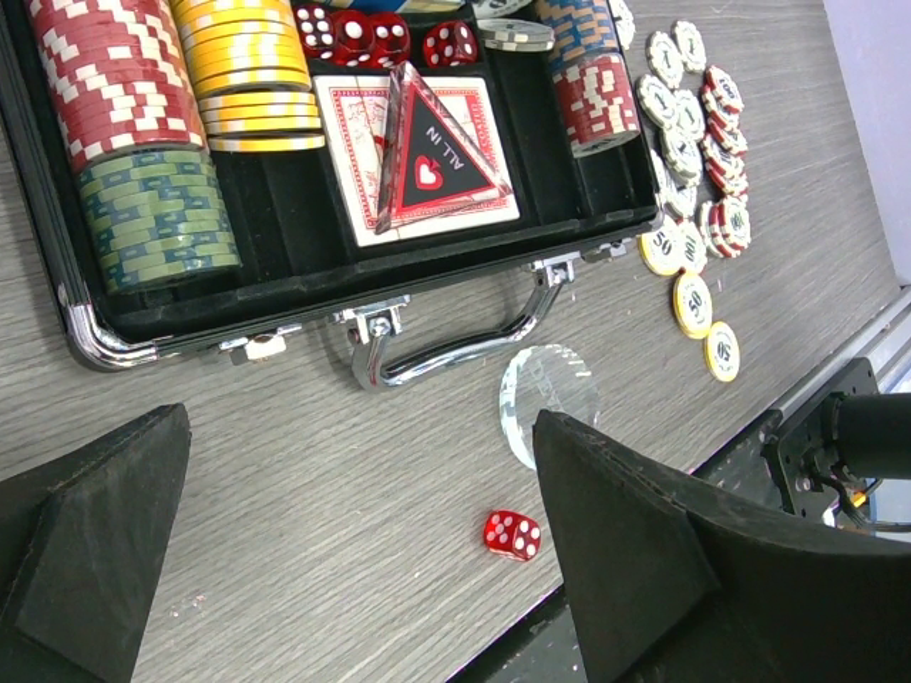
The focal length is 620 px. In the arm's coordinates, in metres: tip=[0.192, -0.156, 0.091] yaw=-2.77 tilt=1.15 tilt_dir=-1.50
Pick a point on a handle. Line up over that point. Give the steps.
Handle: pixel (450, 347)
Spot straight below the gripper: (232, 431)
Offset right in the image ≈ 0.094 m
Offset up in the image ≈ 0.037 m
Image right, in the arm's axes = (cos(yaw), sin(yaw)) = (cos(-2.77), sin(-2.77)) = (-0.932, -0.363)
Image up, in the arm's axes = (-sin(yaw), cos(yaw)) = (0.363, -0.932)
Move = offset right × image right + offset up × image up = 0.094 × (-0.932, -0.363) + 0.037 × (0.363, -0.932) = (-0.074, -0.069) m
New position = tip + move = (0.192, -0.156) + (-0.074, -0.069) = (0.118, -0.225) m
Length of the move = √((-0.074)² + (-0.069)²) = 0.101 m
Lined up before moving (within 0.02 m)? 0.101 ≥ 0.02, so no
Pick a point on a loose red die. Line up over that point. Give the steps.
Loose red die: pixel (511, 535)
Spot straight below the gripper: (232, 431)
Offset right in the image ≈ 0.126 m
Offset up in the image ≈ -0.044 m
Image right, in the arm's axes = (cos(yaw), sin(yaw)) = (cos(-2.77), sin(-2.77)) = (-0.932, -0.363)
Image up, in the arm's axes = (-sin(yaw), cos(yaw)) = (0.363, -0.932)
Move = offset right × image right + offset up × image up = 0.126 × (-0.932, -0.363) + (-0.044) × (0.363, -0.932) = (-0.133, -0.005) m
New position = tip + move = (0.192, -0.156) + (-0.133, -0.005) = (0.059, -0.161) m
Length of the move = √((-0.133)² + (-0.005)²) = 0.133 m
Lined up before moving (within 0.02 m)? 0.133 ≥ 0.02, so no
